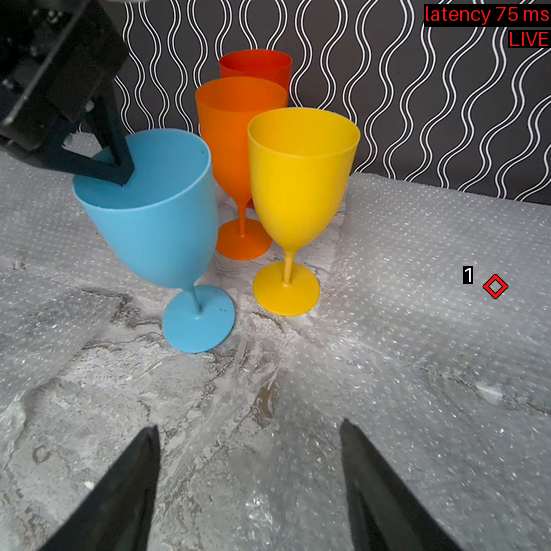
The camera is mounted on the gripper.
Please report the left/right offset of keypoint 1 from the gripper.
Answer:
right: 27.3 cm
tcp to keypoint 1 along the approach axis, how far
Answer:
roughly 25.3 cm
